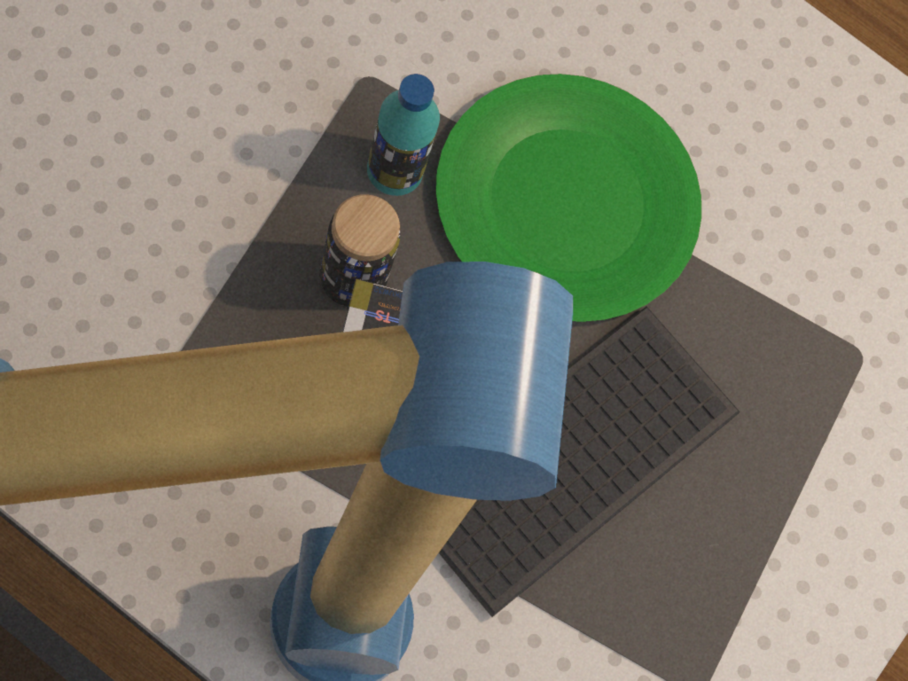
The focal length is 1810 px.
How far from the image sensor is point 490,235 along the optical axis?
168.3 cm

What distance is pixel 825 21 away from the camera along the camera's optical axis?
1831 mm

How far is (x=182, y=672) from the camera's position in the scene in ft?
7.960

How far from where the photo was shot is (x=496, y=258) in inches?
65.87

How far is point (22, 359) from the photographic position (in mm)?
1588

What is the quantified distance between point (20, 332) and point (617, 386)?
534 mm

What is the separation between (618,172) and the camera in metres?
1.730

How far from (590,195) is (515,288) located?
814mm

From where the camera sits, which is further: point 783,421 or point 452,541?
point 783,421

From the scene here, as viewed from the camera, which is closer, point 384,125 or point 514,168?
point 384,125

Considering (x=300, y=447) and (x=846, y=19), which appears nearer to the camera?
(x=300, y=447)

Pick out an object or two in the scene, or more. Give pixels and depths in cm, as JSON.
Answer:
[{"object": "bottle", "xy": [403, 136], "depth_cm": 158.3}, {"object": "keyboard", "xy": [603, 458], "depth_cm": 161.8}]

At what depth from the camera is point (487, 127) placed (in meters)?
1.717

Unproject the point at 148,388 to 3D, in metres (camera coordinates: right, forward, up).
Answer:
(-0.155, 0.919, -0.025)

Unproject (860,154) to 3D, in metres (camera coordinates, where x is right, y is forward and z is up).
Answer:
(0.401, 1.784, 0.183)

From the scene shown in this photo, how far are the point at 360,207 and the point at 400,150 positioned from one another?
0.278 feet

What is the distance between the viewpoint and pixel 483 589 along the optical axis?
156.1cm

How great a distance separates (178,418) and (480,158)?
2.745 ft
